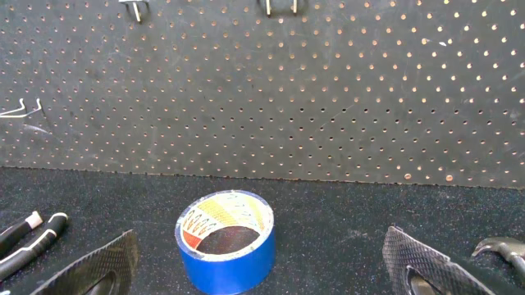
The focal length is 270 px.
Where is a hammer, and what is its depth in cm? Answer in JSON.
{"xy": [507, 246], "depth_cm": 24.9}
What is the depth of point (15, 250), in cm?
29.7
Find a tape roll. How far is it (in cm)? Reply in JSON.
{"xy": [225, 236], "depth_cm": 29.7}
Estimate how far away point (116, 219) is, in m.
0.331
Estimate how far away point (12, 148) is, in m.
0.430
